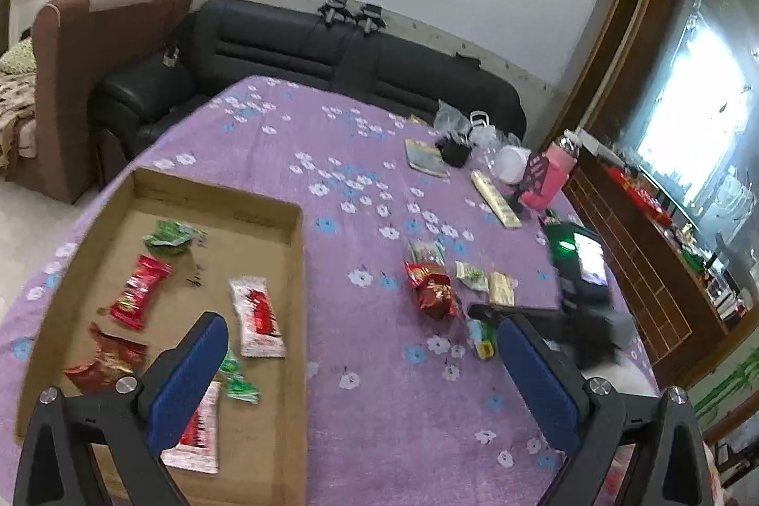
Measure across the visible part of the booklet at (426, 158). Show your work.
Actual span ≈ 9.1 cm
Edge pixels: (405, 152), (448, 166)
Span in the image = sqrt((448 - 405)^2 + (166 - 152)^2) = 45 px
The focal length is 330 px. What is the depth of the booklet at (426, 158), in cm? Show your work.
Distance = focal length * actual span / span in the image = 330 * 9.1 / 45 = 66.7 cm
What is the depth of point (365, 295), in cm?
33.1
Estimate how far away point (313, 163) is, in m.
0.483
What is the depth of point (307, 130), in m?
0.573
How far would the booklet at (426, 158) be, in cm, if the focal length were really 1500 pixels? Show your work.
Distance = focal length * actual span / span in the image = 1500 * 9.1 / 45 = 303.3 cm
